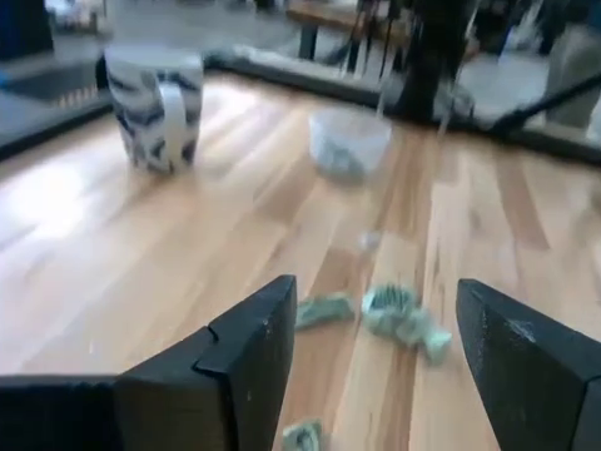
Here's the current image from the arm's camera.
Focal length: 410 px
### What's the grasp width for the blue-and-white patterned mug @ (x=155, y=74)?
3.0 inches

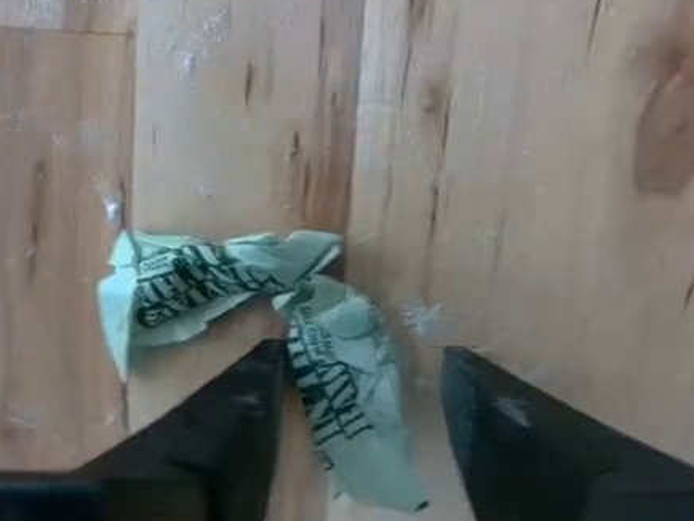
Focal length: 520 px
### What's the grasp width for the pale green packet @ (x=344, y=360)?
0.6 inches

